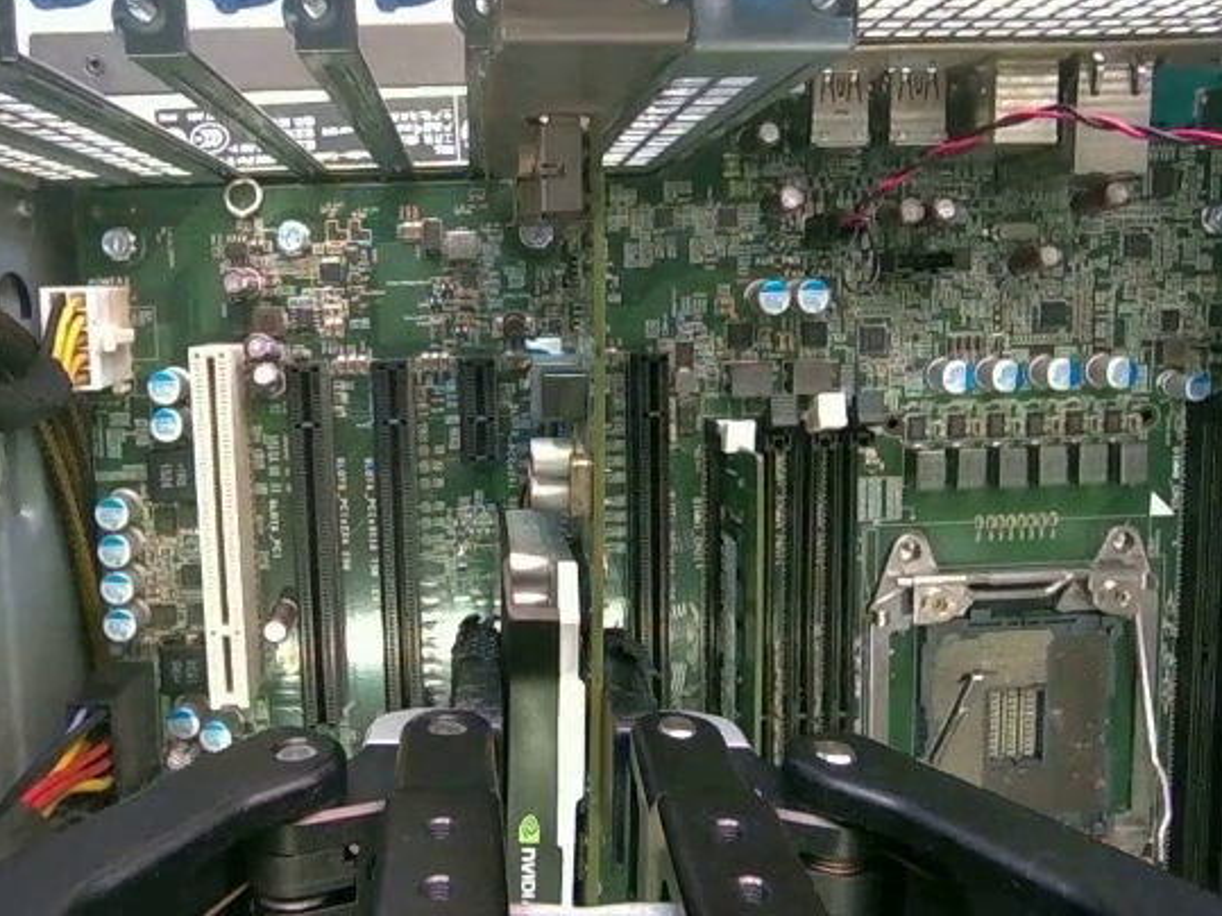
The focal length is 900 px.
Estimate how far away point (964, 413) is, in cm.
22.2
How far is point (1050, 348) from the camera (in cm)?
22.2
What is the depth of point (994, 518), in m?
0.225
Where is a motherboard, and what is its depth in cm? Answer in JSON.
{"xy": [878, 502], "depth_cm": 22.4}
